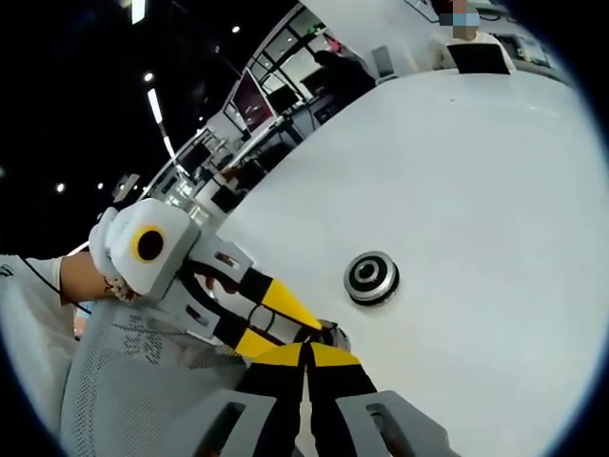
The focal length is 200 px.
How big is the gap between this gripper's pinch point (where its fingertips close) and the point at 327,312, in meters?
0.044

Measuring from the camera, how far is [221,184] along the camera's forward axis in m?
3.513

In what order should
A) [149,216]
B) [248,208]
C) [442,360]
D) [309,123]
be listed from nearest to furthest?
[442,360] < [149,216] < [248,208] < [309,123]

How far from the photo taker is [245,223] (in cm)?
43.5

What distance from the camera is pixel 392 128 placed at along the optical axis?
324mm

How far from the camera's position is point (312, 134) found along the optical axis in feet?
2.116

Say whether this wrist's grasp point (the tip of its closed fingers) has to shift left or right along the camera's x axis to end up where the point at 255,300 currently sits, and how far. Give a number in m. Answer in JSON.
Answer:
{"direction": "left", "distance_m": 0.041}

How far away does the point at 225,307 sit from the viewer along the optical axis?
27.0 cm

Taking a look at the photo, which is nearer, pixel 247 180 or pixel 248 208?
pixel 248 208

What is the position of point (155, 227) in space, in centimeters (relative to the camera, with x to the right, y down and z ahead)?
(-10.6, -1.2, 11.3)

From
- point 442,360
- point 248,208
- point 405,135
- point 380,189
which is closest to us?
point 442,360

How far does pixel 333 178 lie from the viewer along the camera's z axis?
320mm

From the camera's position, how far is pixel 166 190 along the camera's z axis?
14.872 feet

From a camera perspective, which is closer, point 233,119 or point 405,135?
point 405,135

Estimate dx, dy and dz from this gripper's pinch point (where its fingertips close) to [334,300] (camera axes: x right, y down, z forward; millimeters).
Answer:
(21, -13, 46)

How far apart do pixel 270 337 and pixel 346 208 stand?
17.7 centimetres

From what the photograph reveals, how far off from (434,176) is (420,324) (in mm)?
165

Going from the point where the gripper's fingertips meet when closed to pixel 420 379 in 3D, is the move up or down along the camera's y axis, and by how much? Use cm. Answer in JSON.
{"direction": "down", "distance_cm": 2.2}

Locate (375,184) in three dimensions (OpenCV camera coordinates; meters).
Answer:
(0.090, -0.078, 0.242)

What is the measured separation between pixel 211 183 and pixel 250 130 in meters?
3.061

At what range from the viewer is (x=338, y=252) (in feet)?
0.677

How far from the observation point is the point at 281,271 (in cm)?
24.4

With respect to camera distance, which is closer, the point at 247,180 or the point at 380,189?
the point at 380,189

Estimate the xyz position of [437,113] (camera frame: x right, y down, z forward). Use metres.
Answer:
(0.254, -0.253, 0.265)

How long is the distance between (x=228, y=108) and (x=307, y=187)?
19.614 ft

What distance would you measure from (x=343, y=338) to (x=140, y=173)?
5.624 m

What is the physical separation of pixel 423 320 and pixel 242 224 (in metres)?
0.414
